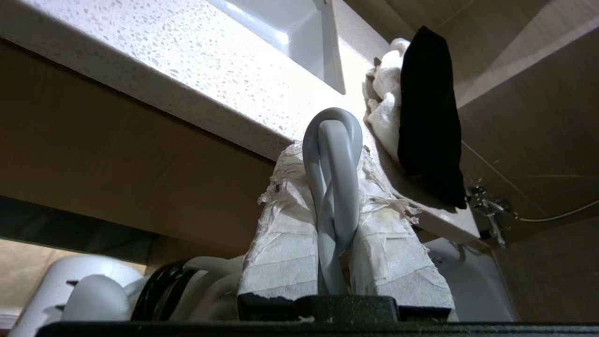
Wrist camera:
Looking through the camera, the black fabric pouch at 428,117 is about 38.3 centimetres away.
In camera coordinates, pixel 220,92 has a depth of 25.8 centimetres.
Pixel 198,162 appears at a camera distance of 33.2 centimetres.
The nearer to the camera, of pixel 29,224 and pixel 380,128, is pixel 380,128.
The Euclidean distance from pixel 380,128 to the black fabric pouch at 428,117 measures 6.3 centimetres.
The camera depth at pixel 579,122 is 65.3 centimetres.
Measured from the camera, pixel 136,243 is 69.9 centimetres away.
Pixel 440,227 has a depth from the camera of 46.7 centimetres.
